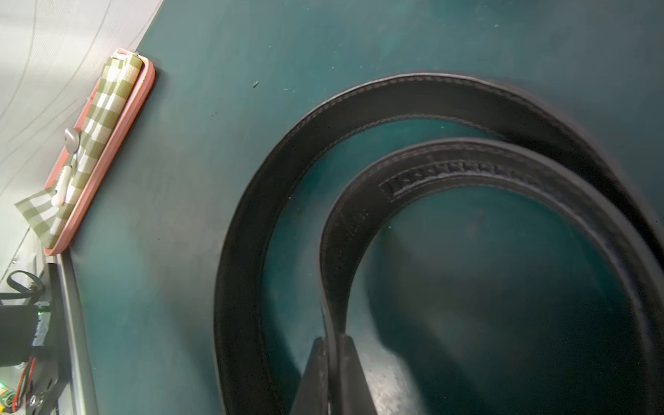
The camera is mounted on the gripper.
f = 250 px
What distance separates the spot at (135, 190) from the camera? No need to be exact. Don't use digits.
Twelve inches.

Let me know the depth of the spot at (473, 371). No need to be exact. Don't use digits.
Four inches.

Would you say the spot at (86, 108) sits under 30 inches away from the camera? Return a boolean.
True

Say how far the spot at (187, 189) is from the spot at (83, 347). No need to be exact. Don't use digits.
Eight inches.

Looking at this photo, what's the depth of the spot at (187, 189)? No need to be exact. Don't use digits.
Ten inches.

